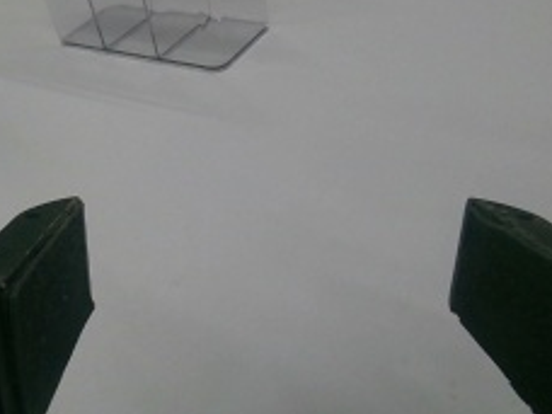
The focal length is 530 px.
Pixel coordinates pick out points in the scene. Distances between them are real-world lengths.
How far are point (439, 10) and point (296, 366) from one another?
0.242m

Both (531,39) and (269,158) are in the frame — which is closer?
(269,158)

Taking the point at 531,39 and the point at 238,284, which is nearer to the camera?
the point at 238,284

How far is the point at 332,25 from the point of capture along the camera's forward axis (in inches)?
12.37

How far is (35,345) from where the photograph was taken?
0.068m

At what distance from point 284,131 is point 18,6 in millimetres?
273

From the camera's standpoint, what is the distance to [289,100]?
0.261 m

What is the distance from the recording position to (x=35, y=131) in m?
0.260

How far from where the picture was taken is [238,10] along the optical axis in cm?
28.0

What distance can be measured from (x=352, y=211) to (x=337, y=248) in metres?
0.019

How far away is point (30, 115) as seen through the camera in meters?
0.271

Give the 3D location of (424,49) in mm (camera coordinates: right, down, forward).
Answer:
(77, -82, 285)

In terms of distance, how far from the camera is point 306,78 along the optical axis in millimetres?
274

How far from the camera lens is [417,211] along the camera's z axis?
20.1 cm

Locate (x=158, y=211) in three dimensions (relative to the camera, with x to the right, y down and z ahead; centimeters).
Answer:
(-4.8, 0.2, 21.1)

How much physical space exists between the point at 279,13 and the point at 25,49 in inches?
6.52

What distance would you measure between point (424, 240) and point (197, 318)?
0.275 ft

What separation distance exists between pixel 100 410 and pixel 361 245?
102 millimetres

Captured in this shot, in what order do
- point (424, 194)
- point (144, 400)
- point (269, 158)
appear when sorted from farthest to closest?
point (269, 158)
point (424, 194)
point (144, 400)

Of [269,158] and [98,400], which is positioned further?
[269,158]

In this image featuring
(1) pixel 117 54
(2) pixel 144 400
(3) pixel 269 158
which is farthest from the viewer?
(1) pixel 117 54

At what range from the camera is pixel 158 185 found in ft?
0.730

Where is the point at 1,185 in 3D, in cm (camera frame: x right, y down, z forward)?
(-12.6, -1.0, 23.0)
